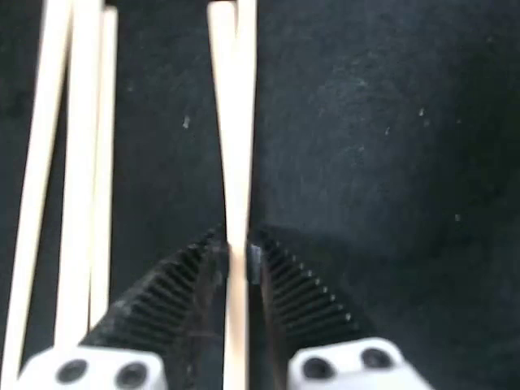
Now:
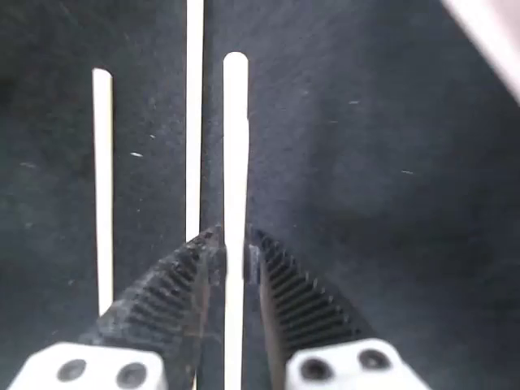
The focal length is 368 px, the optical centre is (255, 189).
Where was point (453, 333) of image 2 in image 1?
out of view
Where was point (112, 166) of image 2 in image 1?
[64, 116]
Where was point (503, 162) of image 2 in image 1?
out of view
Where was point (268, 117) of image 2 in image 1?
[312, 107]
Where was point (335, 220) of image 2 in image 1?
[352, 261]
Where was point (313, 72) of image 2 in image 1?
[395, 62]
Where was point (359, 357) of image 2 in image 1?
on the gripper
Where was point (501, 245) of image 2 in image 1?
out of view
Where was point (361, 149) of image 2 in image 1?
[417, 184]
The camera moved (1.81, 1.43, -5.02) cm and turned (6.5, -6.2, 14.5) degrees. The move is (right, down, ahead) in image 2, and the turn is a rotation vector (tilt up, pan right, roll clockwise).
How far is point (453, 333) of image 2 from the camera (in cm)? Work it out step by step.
Match in image 1: out of view, so can't triangulate
Depth by eye ≈ 19.4 cm
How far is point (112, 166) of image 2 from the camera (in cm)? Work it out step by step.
Match in image 1: (64, 116)
Lens distortion: small
With the camera's turn undone = (64, 116) rotated by (-6.5, 6.2, -14.5) degrees = (107, 203)
Shift in y = 203 − 166 = 37 px
Pixels from centre = 203 − 189 = 14 px
Depth = (focal length × move down − pixels from centre × move ahead) / shift = (368 × 1.43 − 14 × (-5.02)) / 37 = (526.24 − (-70.28)) / 37 = 596.52 / 37 = 16.1 cm
